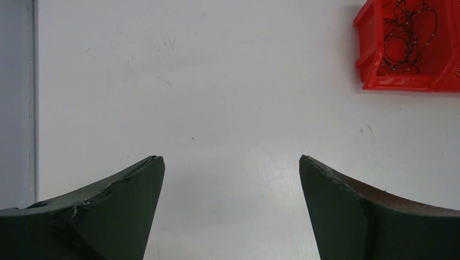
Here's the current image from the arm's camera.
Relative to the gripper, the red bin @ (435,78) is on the right.
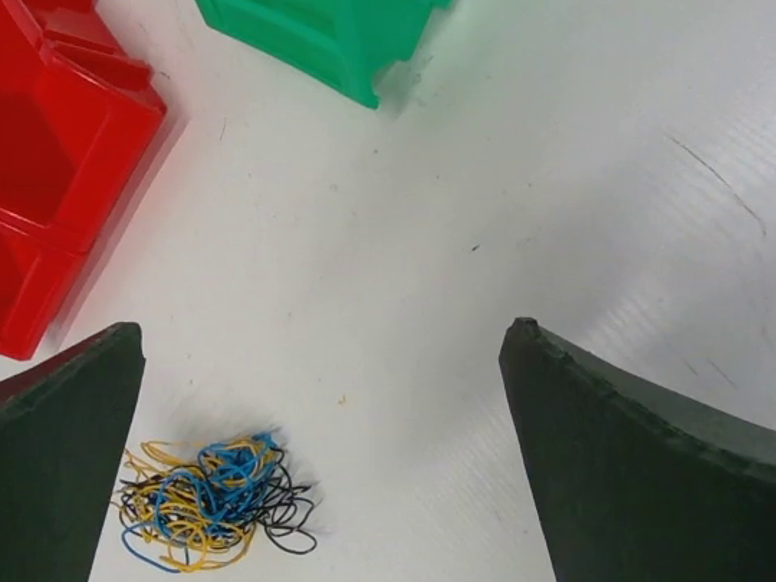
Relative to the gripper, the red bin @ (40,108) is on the left.
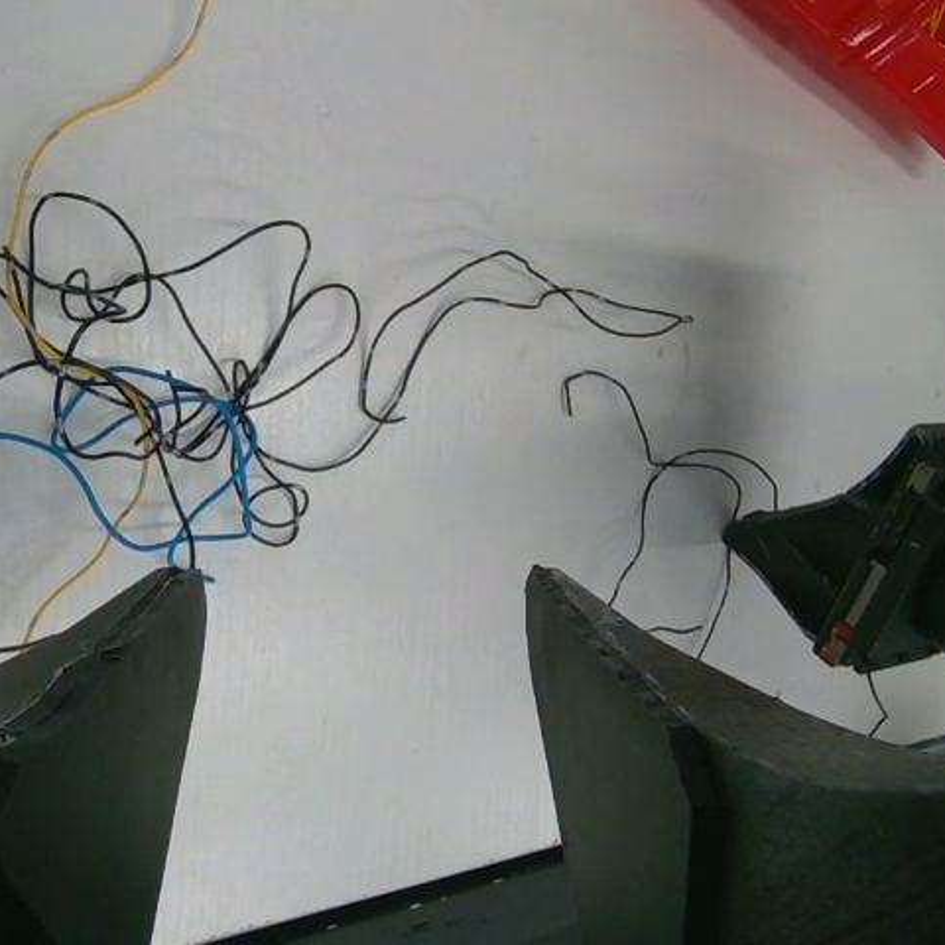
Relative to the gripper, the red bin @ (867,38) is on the right.
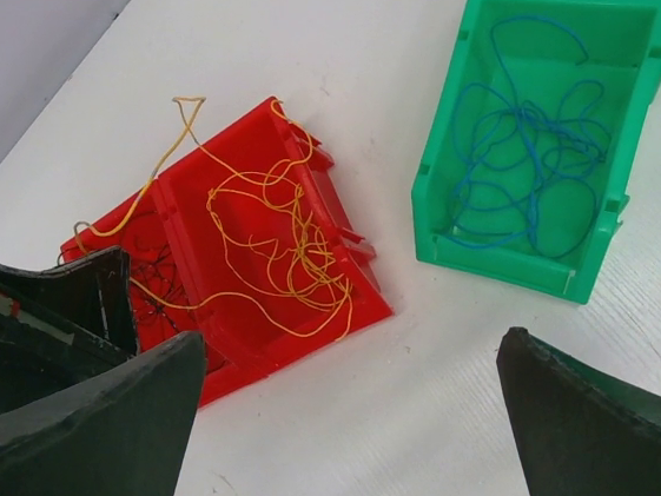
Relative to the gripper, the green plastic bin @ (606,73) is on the right.
